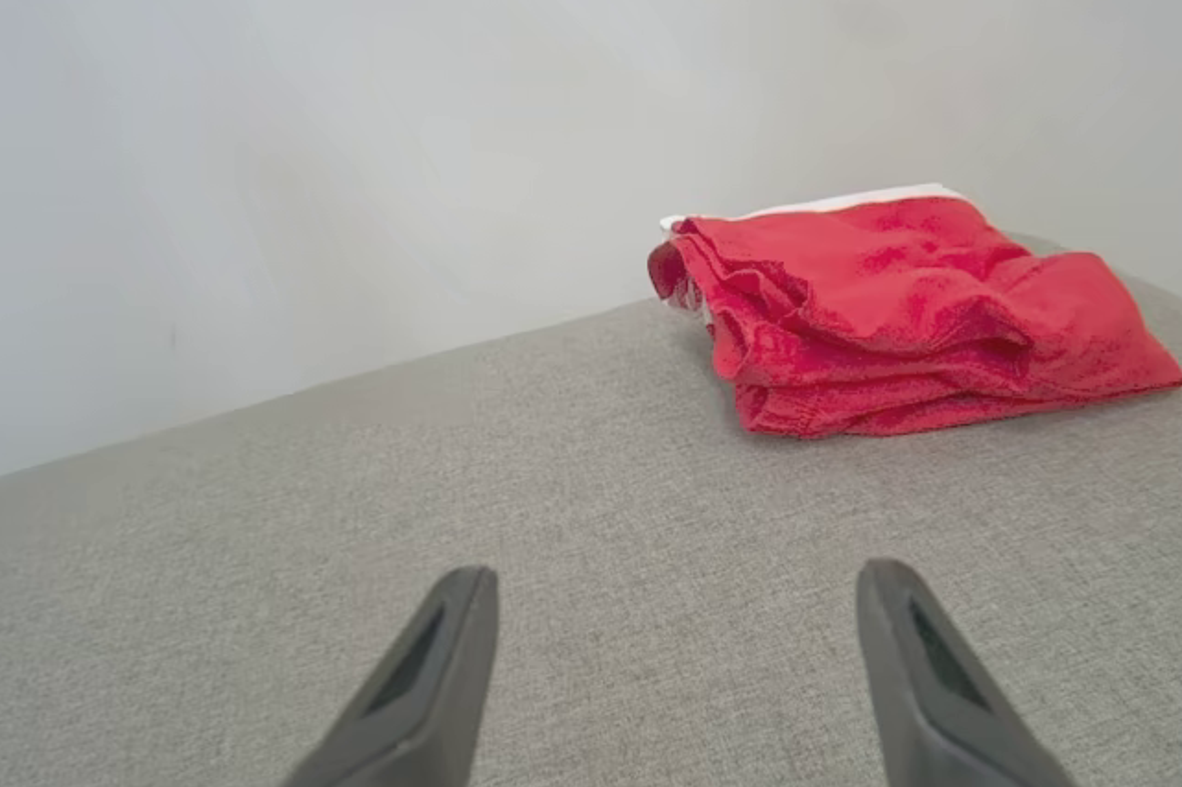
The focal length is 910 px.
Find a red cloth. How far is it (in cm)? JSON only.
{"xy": [898, 328], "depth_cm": 28.0}
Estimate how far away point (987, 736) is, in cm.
8.7
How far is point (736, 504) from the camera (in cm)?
28.6
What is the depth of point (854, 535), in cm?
26.7
